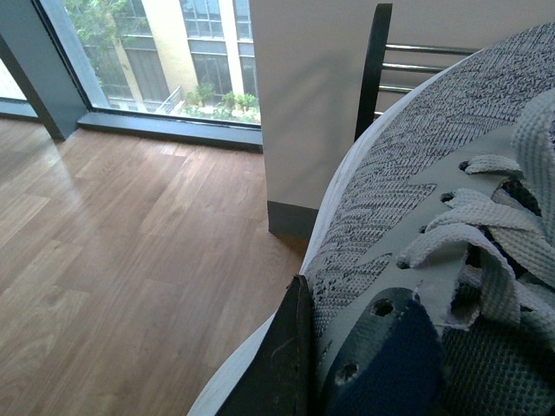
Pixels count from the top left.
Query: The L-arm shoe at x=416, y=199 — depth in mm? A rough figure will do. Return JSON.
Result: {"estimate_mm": 92}
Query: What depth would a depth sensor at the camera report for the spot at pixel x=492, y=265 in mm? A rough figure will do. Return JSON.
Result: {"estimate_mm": 70}
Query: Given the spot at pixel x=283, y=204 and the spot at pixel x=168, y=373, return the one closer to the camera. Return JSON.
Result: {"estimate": "spot at pixel x=168, y=373"}
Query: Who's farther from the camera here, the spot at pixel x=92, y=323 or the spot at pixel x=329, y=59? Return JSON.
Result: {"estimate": "spot at pixel x=92, y=323"}
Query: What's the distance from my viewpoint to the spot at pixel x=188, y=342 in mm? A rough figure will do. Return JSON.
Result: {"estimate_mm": 707}
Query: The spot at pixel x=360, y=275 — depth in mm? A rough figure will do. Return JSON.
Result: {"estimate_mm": 82}
